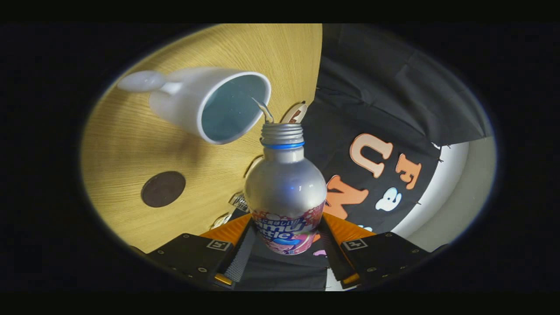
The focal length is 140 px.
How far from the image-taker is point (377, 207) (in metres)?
0.66

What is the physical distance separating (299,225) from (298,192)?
36mm

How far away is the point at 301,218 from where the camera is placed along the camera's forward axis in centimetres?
9.6

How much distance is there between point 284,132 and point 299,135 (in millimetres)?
11

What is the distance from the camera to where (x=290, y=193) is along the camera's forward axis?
0.09 metres

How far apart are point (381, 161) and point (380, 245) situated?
0.78 meters

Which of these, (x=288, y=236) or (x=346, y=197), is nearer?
(x=288, y=236)

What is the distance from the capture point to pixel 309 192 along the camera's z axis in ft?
0.31

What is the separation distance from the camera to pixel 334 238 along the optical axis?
0.09 metres

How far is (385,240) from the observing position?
0.06 m

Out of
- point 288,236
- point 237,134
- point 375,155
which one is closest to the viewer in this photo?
point 288,236

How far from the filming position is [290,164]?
97mm

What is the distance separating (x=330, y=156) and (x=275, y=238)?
2.167ft

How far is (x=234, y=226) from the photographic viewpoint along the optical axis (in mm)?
107

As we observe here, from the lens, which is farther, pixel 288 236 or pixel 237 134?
pixel 237 134

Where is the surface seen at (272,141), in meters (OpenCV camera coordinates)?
(-0.008, -0.014, 0.092)

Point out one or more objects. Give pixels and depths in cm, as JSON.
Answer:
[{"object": "bottle", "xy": [284, 192], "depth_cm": 9.0}]

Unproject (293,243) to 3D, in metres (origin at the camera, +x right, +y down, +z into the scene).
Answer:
(0.009, 0.090, 0.110)
